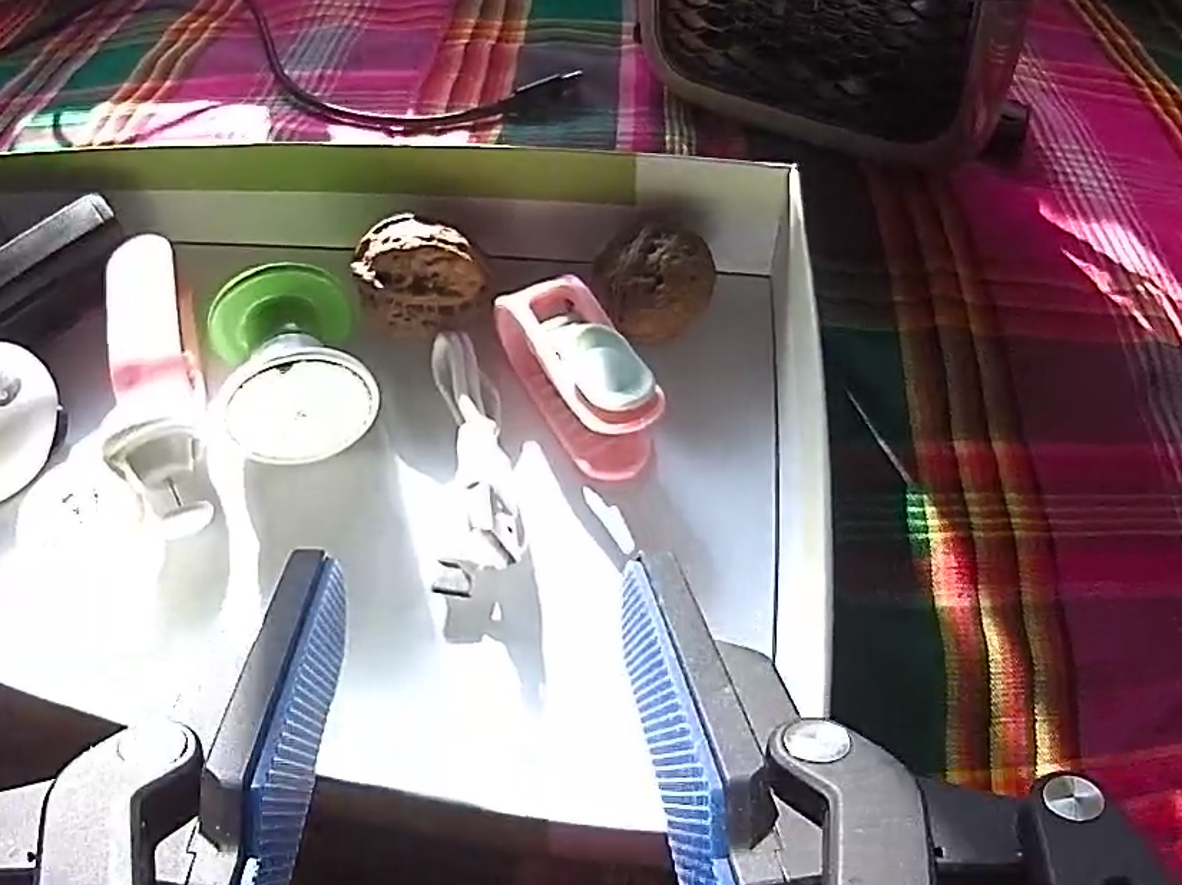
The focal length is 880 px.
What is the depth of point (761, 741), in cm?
8.1
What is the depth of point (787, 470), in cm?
17.2
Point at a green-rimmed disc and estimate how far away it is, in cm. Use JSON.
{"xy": [292, 294], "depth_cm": 19.0}
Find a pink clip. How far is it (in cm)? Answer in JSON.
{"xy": [570, 358], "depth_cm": 17.5}
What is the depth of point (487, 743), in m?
0.146
